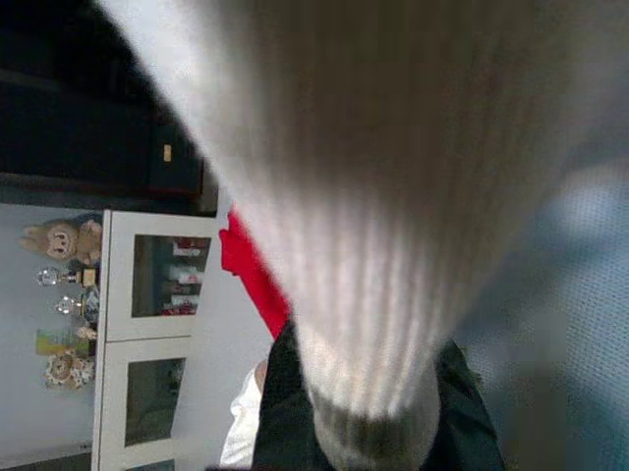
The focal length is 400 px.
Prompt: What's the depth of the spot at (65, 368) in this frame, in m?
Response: 1.211 m.

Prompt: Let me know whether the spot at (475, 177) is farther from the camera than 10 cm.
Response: No.

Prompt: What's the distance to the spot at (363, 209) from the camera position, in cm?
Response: 6.2 cm.

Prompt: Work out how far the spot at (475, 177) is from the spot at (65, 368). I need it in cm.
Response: 145.3 cm.

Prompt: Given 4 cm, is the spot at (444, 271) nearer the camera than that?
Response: No.

